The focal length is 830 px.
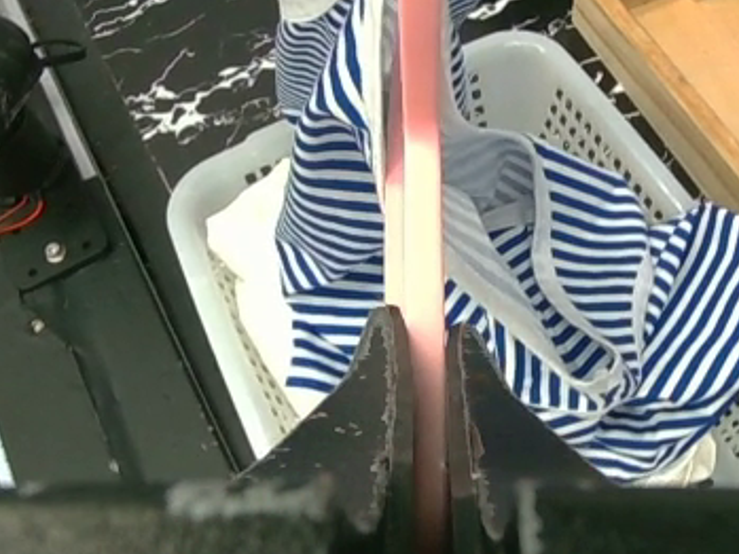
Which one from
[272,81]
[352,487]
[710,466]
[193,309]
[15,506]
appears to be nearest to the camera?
[15,506]

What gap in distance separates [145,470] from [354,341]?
200 millimetres

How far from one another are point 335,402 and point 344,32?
159 millimetres

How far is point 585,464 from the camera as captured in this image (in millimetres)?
85

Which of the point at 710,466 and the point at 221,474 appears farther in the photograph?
the point at 221,474

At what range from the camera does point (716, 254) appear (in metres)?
0.411

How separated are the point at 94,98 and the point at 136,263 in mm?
167

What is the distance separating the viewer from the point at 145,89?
0.675 meters

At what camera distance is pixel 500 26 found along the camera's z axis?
2.148 feet

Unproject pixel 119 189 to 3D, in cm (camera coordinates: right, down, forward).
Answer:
(-18.6, -6.7, 63.6)

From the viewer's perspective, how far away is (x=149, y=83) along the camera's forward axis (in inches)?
26.68

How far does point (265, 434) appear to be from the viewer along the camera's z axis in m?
0.418

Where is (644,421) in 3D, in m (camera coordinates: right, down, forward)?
(0.144, 0.076, 0.428)

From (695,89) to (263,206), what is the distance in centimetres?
30.5

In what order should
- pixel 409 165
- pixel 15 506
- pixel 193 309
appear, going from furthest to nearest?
1. pixel 193 309
2. pixel 409 165
3. pixel 15 506

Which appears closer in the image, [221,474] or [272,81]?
[221,474]

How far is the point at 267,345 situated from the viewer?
452 mm

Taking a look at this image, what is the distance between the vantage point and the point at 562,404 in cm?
38.8

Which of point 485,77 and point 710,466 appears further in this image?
point 485,77

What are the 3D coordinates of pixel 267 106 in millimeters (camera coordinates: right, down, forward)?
(-78, -134, 650)

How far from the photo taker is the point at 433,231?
13.6cm

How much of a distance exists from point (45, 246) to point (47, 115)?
119 mm

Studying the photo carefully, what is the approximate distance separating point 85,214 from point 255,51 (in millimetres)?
188
